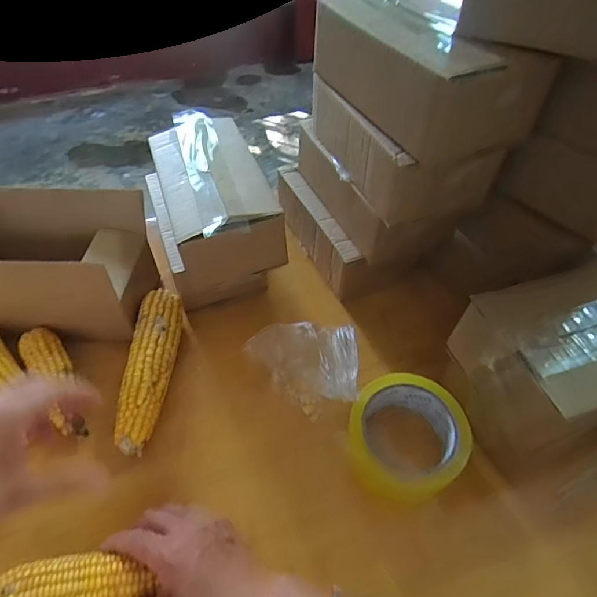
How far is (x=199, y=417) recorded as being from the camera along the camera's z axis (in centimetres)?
43.8

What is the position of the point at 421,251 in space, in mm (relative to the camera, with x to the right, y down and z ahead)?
(146, -57, 503)

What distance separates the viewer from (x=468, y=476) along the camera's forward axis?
397 mm

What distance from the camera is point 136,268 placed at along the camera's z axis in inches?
18.88

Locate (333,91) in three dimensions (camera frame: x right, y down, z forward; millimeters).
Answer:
(37, -220, 445)

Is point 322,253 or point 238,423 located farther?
point 322,253

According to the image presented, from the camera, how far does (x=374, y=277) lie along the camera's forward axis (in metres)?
0.50

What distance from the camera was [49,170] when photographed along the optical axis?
1836mm

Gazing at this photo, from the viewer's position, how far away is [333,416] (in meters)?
0.43

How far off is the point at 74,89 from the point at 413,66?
2.68m

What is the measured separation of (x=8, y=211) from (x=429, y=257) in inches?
20.35

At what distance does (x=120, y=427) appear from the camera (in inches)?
15.35

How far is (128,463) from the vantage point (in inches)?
15.80

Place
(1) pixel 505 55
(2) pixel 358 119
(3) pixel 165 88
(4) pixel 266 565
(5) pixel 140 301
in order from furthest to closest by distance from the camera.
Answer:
(3) pixel 165 88
(5) pixel 140 301
(2) pixel 358 119
(4) pixel 266 565
(1) pixel 505 55

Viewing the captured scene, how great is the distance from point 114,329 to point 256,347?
16.5 centimetres

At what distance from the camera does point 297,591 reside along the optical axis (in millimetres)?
309

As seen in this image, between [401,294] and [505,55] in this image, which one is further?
[401,294]

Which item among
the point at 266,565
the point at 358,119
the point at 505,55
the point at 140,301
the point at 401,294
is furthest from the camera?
the point at 401,294

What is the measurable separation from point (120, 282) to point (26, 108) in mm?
2430

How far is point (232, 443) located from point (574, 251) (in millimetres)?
385

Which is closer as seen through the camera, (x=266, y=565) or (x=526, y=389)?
(x=526, y=389)

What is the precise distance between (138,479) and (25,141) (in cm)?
221.3

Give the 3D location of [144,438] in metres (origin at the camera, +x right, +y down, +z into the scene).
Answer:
(-0.145, 0.132, 0.395)
